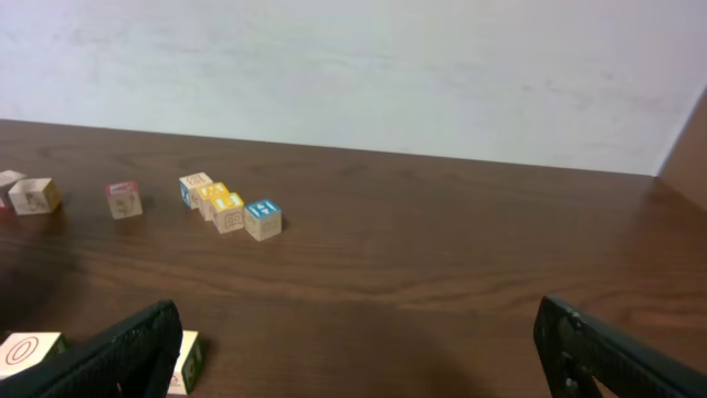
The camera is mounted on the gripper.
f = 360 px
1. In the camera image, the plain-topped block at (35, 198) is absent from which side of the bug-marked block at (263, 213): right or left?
right
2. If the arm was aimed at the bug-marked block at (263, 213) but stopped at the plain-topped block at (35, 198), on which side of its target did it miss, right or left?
left
